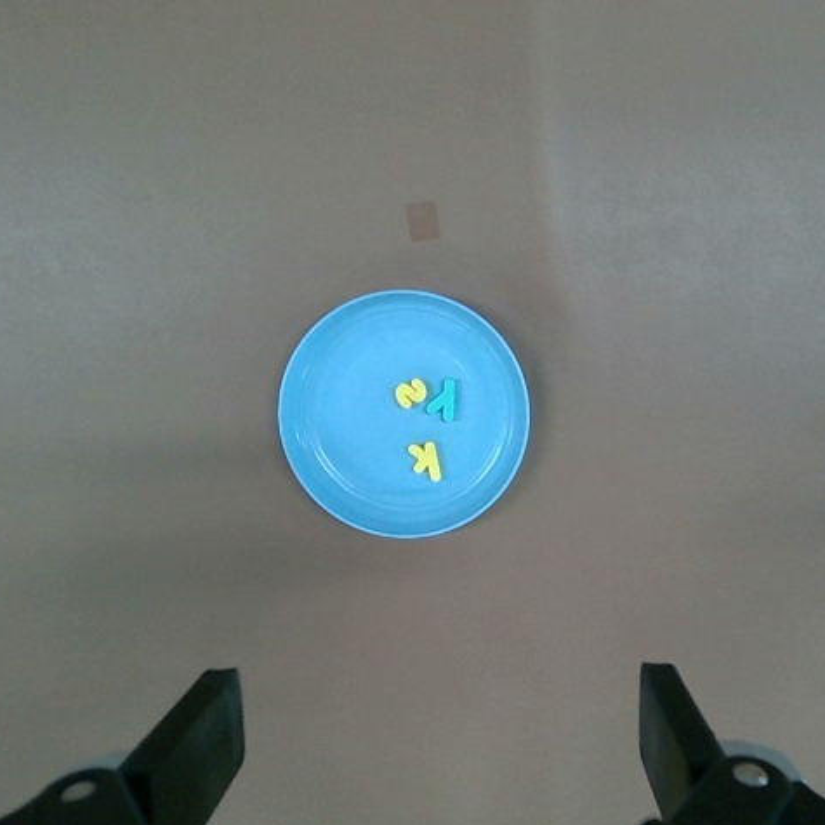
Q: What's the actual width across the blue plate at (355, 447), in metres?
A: I'd say 0.197 m.
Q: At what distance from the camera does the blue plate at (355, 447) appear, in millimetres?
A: 553 mm or so.
